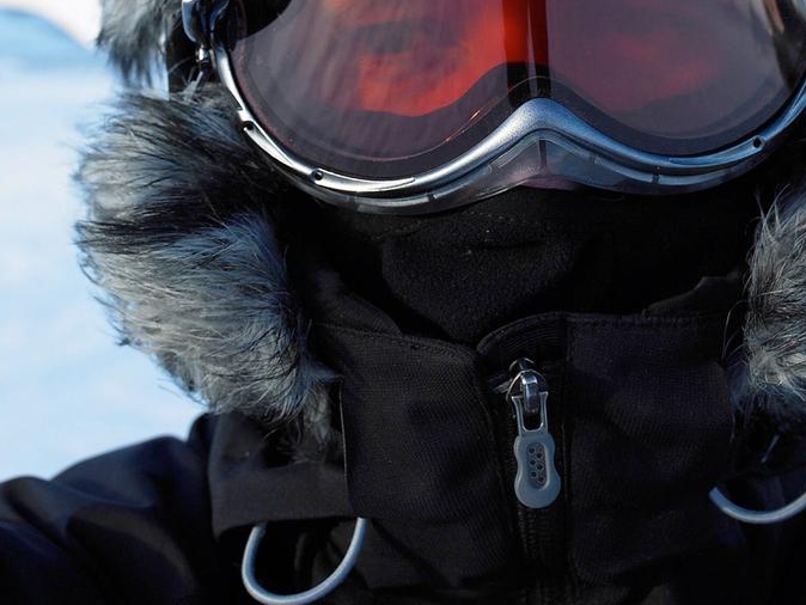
**How far are the black face mask at <538, 255> and the red goggle lens at <525, 38> from each other in centimetres? Roughly is fine. Tell me briefly.**
Somewhere around 6 cm.

**How much distance separates the camera from the black face mask at <538, 255> in centimetres? Roughly is fine. Tell me briefly.**
Roughly 42 cm.

**What's the range from the camera to the red goggle lens at <525, 38> in centimetres? Roughly is fine. Tell me briefly.**
Depth: 41 cm.

**Report the point-to-point distance between the spot at pixel <270, 428> and the spot at pixel <400, 389>. (Unit: centimetres) Roughly is fine. Tell me briefly.**
Estimated: 5 cm.

**distance from camera to the spot at pixel <270, 428> in centimetres? Roughly is fine. Tell me briefly.**
43 cm.

**Depth reading at the spot at pixel <154, 562> in centimetres? Roughly is fine. Answer in a sentence.**
Its depth is about 40 cm.

